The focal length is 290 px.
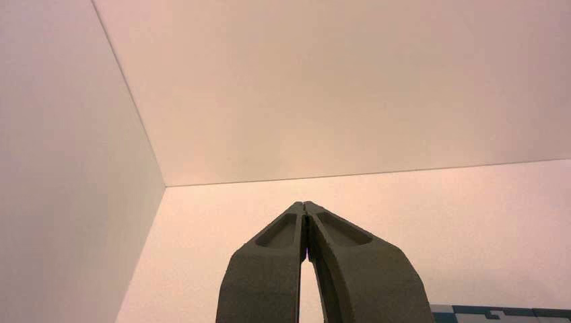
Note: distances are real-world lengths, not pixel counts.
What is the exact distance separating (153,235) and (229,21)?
436 millimetres

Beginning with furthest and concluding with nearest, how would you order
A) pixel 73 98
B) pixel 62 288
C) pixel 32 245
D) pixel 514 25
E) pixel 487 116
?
pixel 487 116 → pixel 514 25 → pixel 73 98 → pixel 62 288 → pixel 32 245

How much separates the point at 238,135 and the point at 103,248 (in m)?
0.319

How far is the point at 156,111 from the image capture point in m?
0.587

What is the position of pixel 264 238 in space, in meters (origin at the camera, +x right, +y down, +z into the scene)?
(-0.007, 0.024, 0.095)

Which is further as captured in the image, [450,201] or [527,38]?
[450,201]

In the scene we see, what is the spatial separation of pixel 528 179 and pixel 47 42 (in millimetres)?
931

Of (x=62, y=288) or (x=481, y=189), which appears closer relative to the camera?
(x=62, y=288)

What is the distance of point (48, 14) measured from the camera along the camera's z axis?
1.259 feet

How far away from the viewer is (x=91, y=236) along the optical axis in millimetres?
437

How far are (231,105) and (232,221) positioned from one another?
0.786 feet

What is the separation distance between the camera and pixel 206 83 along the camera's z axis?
0.556m

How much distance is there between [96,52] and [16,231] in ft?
0.984

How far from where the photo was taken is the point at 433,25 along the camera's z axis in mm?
505

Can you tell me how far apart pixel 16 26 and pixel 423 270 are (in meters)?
0.676

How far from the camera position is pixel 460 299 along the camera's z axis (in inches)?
18.38

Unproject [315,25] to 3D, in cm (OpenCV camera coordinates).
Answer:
(5.3, -23.9, 50.0)

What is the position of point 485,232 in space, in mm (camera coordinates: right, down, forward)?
(387, 133, 558)

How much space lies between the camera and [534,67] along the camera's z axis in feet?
1.825

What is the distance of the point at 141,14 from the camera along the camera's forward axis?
48.3 cm

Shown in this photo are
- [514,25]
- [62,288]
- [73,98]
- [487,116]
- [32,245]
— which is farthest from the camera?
[487,116]

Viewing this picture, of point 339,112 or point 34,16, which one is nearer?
point 34,16

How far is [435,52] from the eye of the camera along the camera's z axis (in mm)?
533
